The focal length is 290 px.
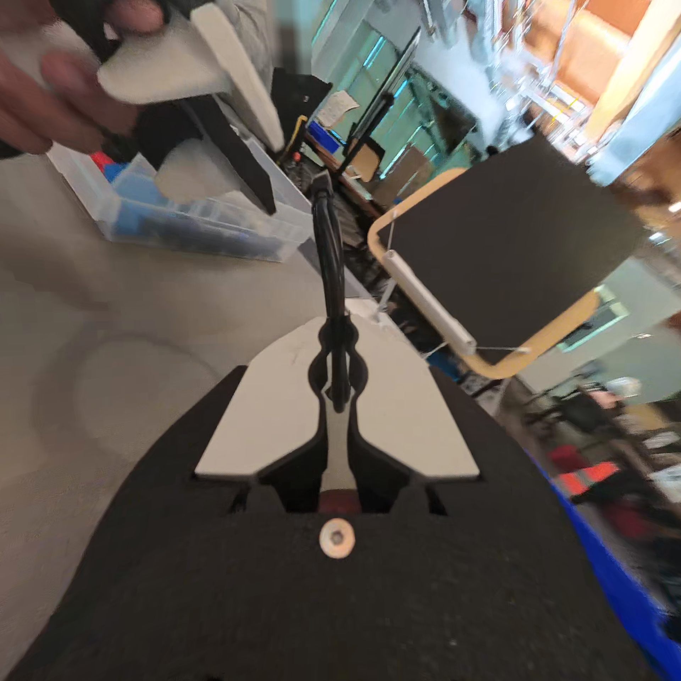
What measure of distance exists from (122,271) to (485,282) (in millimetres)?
473

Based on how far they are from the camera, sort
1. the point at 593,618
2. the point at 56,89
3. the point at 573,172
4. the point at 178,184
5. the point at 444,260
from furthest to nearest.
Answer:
the point at 573,172
the point at 444,260
the point at 178,184
the point at 56,89
the point at 593,618

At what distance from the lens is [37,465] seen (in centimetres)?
14.5

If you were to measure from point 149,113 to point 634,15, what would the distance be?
15.727ft

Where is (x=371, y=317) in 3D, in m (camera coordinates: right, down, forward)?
(0.066, -0.048, 0.610)

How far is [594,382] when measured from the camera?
13.272 ft

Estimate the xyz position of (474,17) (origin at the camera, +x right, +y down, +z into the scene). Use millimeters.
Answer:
(1927, -4643, 4112)

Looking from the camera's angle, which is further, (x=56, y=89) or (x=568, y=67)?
(x=568, y=67)

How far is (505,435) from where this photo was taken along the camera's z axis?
0.07m

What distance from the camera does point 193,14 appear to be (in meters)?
0.11

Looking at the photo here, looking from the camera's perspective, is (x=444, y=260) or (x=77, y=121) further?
(x=444, y=260)

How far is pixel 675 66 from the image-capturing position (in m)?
1.94

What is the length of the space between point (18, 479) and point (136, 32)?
0.21 meters

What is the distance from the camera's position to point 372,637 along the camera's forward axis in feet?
0.13

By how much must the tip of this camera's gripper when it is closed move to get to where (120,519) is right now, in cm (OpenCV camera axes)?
(-4.2, 4.4, -8.8)

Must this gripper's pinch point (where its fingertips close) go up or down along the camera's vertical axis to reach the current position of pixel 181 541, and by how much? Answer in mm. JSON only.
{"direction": "down", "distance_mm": 44}

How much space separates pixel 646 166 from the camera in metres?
3.69

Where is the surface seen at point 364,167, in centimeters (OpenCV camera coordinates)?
(22.4, -160.0, 263.9)

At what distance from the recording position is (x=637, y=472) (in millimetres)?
2193

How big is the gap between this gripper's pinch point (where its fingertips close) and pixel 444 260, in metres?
0.39

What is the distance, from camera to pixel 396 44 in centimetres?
477.4

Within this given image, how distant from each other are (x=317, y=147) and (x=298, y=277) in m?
2.61

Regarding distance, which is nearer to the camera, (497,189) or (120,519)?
(120,519)

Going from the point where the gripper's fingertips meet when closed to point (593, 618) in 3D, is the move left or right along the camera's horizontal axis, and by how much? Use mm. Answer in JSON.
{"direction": "right", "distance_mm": 39}

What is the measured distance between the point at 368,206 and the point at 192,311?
238.1 centimetres

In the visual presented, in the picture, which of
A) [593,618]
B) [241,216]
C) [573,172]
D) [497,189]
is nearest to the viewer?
[593,618]

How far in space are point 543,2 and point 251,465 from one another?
568.9 cm
